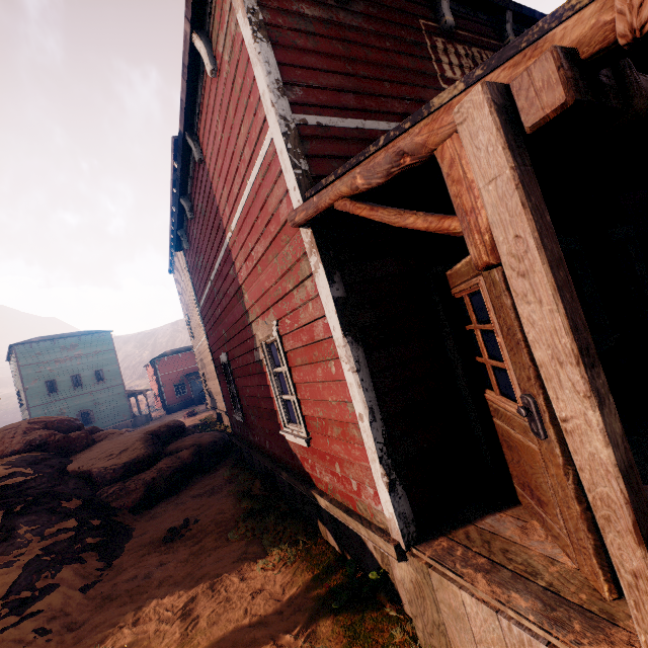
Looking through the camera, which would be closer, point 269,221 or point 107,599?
point 269,221

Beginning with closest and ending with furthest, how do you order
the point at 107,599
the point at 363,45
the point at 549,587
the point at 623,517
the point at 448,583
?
the point at 623,517
the point at 549,587
the point at 448,583
the point at 363,45
the point at 107,599

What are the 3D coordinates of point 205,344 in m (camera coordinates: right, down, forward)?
(-6.43, 1.12, 17.52)

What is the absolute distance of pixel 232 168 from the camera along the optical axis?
4.46 meters

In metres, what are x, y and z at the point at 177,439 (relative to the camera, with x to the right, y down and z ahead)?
(-5.52, 4.38, 12.23)

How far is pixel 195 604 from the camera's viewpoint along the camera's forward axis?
4387 mm

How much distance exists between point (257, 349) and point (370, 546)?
3.20 m

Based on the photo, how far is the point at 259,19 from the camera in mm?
3141

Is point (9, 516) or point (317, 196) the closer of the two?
point (317, 196)

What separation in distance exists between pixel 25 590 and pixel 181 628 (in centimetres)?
299

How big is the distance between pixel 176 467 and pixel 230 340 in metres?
5.08

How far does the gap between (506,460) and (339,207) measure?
104 inches

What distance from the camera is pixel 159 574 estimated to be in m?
5.34

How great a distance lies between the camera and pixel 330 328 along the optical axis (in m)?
3.02

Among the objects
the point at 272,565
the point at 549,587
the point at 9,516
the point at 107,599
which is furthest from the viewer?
the point at 9,516

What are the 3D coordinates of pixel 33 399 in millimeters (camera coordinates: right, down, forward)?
(-27391, 7123, 30594)

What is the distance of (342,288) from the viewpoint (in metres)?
2.97

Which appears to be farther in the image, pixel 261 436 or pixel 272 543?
pixel 261 436

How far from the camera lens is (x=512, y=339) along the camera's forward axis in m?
2.04

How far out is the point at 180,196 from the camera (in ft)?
24.5

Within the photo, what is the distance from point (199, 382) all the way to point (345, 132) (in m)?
52.0

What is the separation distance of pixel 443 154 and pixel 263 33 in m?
2.85

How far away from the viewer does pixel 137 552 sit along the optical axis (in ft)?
20.7
